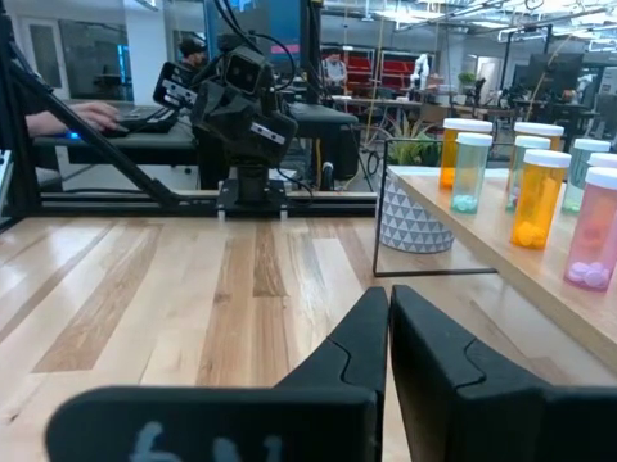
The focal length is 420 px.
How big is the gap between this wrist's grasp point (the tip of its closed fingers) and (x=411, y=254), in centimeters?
52.7

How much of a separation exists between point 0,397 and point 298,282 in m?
0.30

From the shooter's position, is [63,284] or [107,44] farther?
[107,44]

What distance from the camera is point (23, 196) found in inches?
27.90

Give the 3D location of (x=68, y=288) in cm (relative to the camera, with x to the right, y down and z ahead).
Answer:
(-27.3, 6.6, 50.4)

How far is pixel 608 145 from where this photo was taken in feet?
1.03

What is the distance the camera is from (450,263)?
59.0 cm

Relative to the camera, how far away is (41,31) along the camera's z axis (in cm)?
401.3

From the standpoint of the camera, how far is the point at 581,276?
0.679 ft

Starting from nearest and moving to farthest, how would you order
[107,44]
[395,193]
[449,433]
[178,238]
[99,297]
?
[449,433] < [99,297] < [395,193] < [178,238] < [107,44]

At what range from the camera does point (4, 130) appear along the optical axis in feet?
2.19

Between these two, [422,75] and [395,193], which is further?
[422,75]

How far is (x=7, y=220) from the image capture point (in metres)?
0.69

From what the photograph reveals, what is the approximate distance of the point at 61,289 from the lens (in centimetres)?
50.0

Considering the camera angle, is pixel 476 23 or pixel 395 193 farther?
pixel 476 23

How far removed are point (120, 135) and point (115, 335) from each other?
818 mm

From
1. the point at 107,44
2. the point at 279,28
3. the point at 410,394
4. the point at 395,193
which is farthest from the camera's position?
the point at 107,44

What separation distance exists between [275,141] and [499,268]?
388 millimetres

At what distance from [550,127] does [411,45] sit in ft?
15.36

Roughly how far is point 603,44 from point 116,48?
16.206ft

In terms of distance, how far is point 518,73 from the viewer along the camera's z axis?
4386mm

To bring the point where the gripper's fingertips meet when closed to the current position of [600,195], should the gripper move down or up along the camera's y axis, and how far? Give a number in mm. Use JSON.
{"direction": "up", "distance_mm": 36}

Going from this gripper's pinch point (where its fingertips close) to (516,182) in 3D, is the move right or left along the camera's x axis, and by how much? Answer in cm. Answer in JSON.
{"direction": "right", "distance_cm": 15.3}

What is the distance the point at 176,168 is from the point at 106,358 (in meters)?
0.84

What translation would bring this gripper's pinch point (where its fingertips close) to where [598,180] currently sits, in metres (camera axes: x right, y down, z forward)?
(0.121, -0.044, 0.083)

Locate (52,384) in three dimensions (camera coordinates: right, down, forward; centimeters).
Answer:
(-20.4, 12.3, 35.3)

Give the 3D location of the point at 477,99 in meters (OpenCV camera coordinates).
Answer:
(1.930, -1.502, 4.570)
